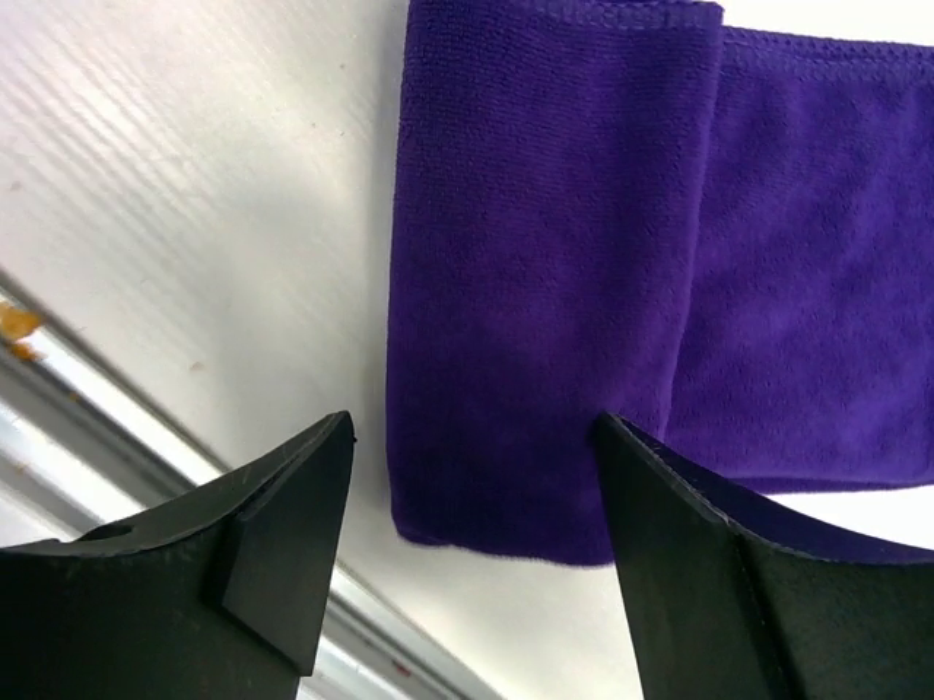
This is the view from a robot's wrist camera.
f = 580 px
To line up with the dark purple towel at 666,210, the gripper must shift right.
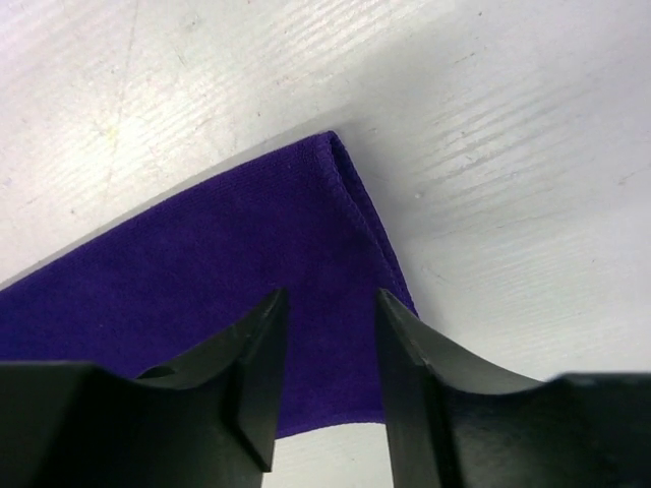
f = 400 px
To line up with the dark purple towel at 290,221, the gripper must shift left.
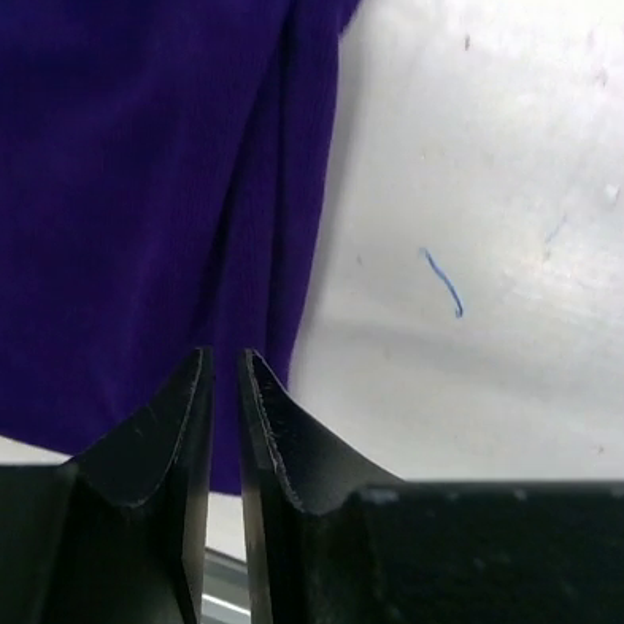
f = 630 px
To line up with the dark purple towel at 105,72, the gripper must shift left.
